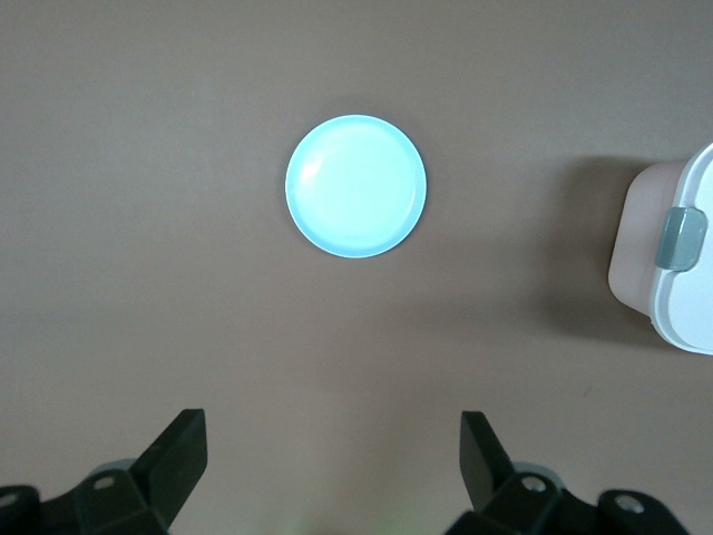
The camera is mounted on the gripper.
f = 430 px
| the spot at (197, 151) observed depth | 22.8in |
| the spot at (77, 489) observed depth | 4.1in |
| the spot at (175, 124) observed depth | 22.6in |
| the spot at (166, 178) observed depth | 23.1in |
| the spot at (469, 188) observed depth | 23.2in |
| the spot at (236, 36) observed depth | 21.8in |
